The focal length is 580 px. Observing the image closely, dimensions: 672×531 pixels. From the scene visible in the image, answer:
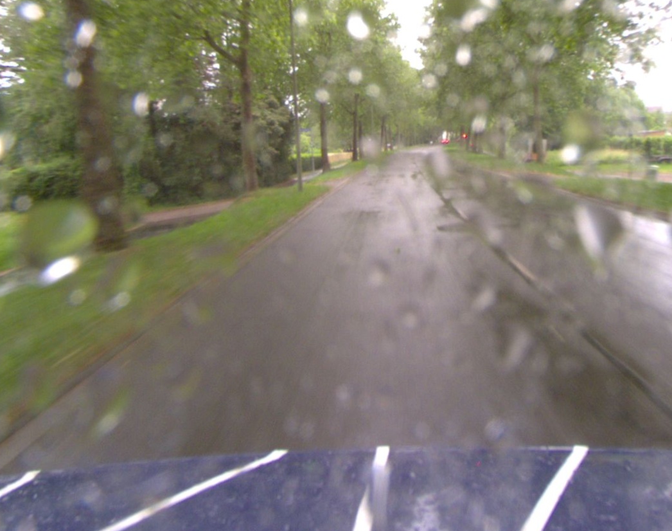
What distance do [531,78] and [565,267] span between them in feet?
97.6

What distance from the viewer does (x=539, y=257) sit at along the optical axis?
28.5 ft

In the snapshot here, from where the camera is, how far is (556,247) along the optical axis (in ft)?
30.4

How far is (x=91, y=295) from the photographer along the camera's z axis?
722 cm

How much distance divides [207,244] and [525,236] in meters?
5.68

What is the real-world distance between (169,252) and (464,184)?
17088 mm

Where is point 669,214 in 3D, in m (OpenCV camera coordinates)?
(6.79, -1.00, 11.32)

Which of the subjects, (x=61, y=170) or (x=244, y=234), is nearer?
(x=244, y=234)

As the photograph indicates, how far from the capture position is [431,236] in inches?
431

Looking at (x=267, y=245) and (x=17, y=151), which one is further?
(x=17, y=151)

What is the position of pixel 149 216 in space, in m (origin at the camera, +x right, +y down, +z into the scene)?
(-8.53, -2.39, 28.14)

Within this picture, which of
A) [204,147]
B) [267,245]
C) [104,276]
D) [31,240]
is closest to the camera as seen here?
[104,276]

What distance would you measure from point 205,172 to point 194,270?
26.6 meters

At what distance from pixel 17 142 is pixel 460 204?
29948mm

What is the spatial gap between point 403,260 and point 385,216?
536 cm

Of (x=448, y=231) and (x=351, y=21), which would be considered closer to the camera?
(x=448, y=231)

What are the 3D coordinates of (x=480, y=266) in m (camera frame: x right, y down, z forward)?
(2.07, 0.00, 8.24)

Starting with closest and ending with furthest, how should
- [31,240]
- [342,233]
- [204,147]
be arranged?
[342,233] → [31,240] → [204,147]

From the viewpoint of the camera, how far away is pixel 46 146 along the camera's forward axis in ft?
115

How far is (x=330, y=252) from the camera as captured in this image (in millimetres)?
9849

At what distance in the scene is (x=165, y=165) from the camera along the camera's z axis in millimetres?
32520

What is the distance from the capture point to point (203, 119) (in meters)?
31.0

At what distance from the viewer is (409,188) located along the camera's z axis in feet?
75.2
